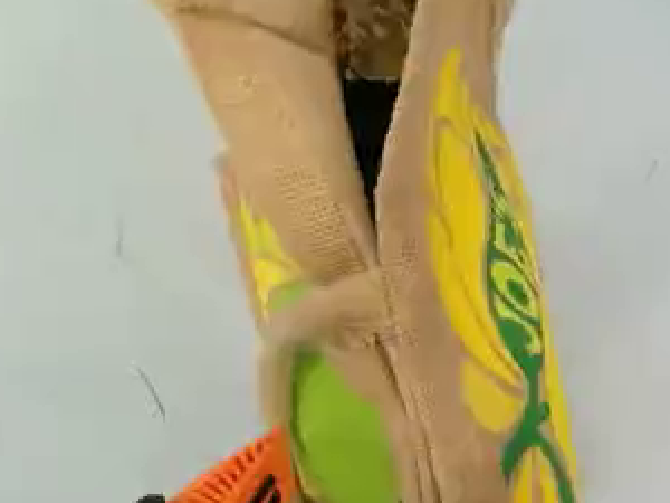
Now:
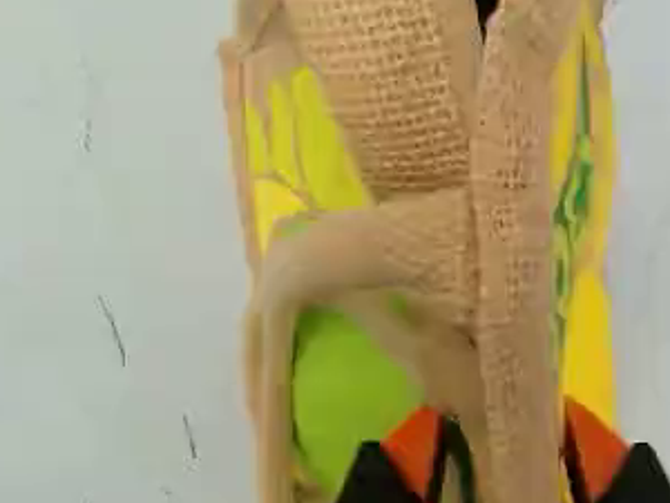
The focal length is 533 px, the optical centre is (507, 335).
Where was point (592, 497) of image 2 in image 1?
moved
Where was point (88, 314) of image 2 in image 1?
[129, 382]
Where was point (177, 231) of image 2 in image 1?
[194, 306]
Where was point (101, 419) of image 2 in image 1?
[148, 467]
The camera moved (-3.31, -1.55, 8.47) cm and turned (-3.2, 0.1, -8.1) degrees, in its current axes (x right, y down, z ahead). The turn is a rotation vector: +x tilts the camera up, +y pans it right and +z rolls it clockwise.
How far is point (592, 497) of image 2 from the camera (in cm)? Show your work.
Same point in image 1: it moved, so can't triangulate
Depth by eye ≈ 14.0 cm
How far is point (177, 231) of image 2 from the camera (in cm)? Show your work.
Same point in image 1: (194, 306)
Lens distortion: small
With the camera's turn undone = (194, 306) rotated by (3.2, -0.1, 8.1) degrees = (200, 232)
Parallax in x = 200 − 177 = 23 px
Pixels from centre = 200 − 507 = -307 px
Depth = (focal length × move right − pixels from centre × move ahead) / parallax = (533 × (-3.31) − (-307) × 8.47) / 23 = (-1764.23 − (-2600.29)) / 23 = 836.06 / 23 = 36.4 cm
